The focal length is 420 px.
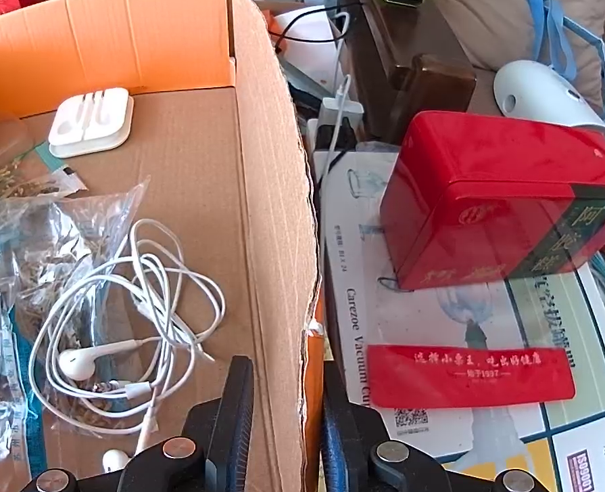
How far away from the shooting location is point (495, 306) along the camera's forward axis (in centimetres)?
31.2

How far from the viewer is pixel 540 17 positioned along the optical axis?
611 mm

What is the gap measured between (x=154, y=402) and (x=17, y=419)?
61 millimetres

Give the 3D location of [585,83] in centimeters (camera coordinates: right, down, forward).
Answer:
(59.9, -34.6, 68.1)

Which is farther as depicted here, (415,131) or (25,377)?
(415,131)

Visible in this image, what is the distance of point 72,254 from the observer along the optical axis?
6.73 inches

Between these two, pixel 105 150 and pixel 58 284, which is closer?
pixel 58 284

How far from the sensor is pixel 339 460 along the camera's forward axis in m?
0.076

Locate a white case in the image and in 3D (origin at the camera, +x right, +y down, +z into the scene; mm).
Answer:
[91,124], at (-141, -83, 248)

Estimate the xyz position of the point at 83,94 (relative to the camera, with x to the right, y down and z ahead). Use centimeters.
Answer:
(-16.3, -11.7, 26.8)

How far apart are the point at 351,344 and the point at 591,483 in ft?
0.763

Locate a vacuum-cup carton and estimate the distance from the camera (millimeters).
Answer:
(602,431), 251 millimeters

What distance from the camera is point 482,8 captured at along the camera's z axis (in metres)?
0.630

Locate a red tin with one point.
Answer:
(507, 199)

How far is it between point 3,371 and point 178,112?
204mm

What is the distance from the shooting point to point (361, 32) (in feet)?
1.778

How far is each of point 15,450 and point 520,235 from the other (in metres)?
0.318

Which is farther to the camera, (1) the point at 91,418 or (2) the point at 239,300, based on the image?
(2) the point at 239,300

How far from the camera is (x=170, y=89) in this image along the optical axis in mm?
285

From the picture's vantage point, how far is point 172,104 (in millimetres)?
277
